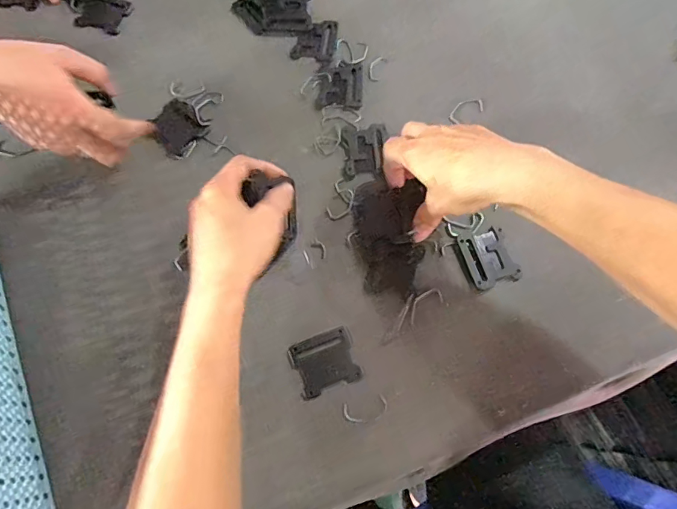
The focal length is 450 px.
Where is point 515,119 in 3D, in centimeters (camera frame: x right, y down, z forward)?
(17.2, -13.1, 44.1)

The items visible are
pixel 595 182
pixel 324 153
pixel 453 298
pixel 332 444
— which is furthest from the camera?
pixel 324 153

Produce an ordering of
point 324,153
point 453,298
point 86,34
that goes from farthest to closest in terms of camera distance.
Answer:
point 86,34 → point 324,153 → point 453,298

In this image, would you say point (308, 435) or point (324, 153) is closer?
point (308, 435)

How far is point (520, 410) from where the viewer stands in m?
0.350

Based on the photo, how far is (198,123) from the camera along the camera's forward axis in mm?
433

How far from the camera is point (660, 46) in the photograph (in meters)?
0.465

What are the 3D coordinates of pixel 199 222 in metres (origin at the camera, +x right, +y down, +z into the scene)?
(-0.096, -0.022, 0.312)

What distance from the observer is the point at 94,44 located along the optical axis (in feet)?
1.520

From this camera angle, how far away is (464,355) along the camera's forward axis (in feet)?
1.193

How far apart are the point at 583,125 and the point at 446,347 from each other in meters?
0.262

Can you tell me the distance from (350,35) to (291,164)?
0.532ft

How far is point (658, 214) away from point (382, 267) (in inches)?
7.69

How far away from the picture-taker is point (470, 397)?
35.2 cm

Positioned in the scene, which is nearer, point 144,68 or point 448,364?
point 448,364

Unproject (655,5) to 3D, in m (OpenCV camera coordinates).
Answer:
(0.333, -0.261, 0.476)

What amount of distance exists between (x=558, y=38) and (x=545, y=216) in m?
0.286

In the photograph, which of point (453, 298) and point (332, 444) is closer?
point (332, 444)

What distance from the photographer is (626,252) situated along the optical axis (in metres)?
0.264

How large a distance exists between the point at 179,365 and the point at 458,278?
0.229 metres

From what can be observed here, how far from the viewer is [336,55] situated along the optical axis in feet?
1.507

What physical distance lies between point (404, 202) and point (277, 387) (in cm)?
18.8

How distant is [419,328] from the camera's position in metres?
0.369
